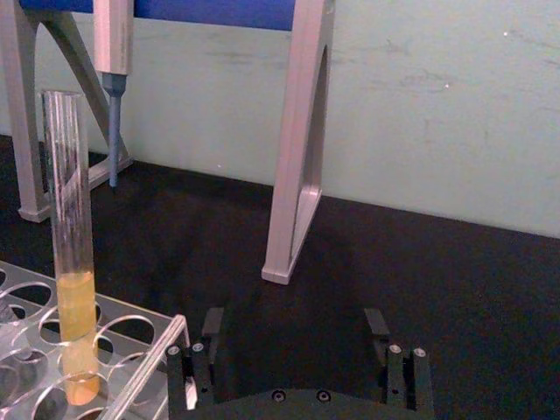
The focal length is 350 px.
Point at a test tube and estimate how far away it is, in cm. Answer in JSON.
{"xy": [63, 118], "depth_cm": 14.9}
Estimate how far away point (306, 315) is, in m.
0.288
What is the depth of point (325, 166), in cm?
43.7
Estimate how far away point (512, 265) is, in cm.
35.2
